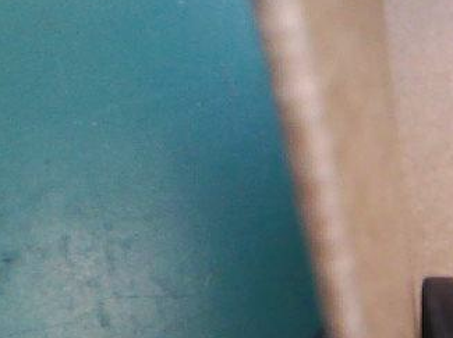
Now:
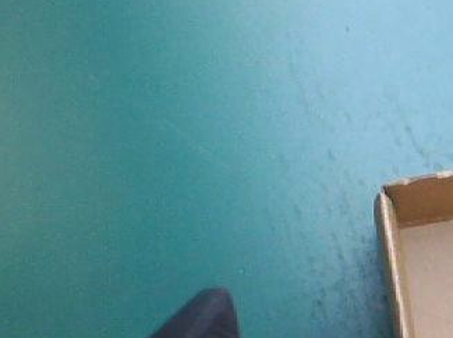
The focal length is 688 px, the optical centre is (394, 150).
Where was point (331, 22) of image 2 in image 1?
out of view
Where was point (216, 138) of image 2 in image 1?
out of view
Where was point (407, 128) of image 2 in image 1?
out of view
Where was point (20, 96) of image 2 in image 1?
out of view
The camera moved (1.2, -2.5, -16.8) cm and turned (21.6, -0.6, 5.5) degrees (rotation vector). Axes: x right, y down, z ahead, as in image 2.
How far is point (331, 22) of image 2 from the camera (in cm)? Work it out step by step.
Same point in image 1: out of view, so can't triangulate
Estimated depth ≈ 41.5 cm
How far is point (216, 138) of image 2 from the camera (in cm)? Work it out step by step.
Same point in image 1: out of view, so can't triangulate
Estimated depth ≈ 39.6 cm
